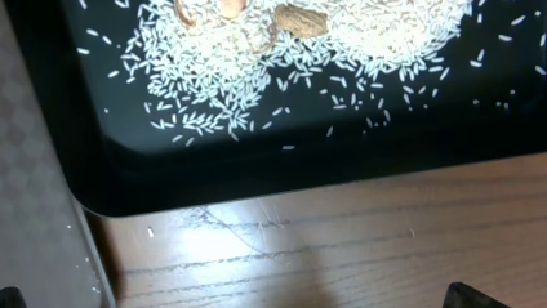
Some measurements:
Q: From the camera, how far is the spot at pixel (170, 108)?
A: 24 cm B: 93 cm C: 59 cm D: 38 cm
A: A
Q: Say the depth of the spot at pixel (146, 142).
A: 43 cm B: 25 cm
A: B
Q: What is the depth value of the spot at pixel (262, 88)?
A: 8 cm B: 5 cm C: 14 cm D: 24 cm
A: D
Q: The spot at pixel (262, 88) is how far from the spot at pixel (471, 228)?
A: 16 cm B: 8 cm C: 4 cm
A: A
